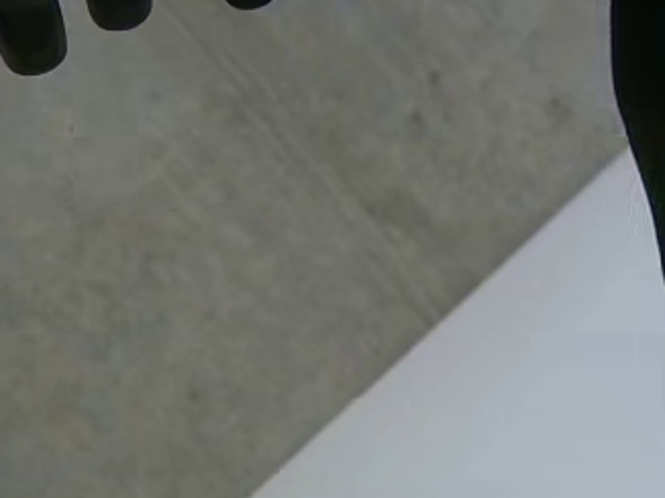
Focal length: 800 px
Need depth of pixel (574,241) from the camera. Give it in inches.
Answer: 26.2in.
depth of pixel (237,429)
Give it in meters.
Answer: 0.680m.
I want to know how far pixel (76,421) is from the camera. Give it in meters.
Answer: 0.645m.
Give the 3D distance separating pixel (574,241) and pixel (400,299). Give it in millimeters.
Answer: 154mm.
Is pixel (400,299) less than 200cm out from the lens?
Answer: Yep.
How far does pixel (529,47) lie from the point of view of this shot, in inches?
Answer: 29.7in.
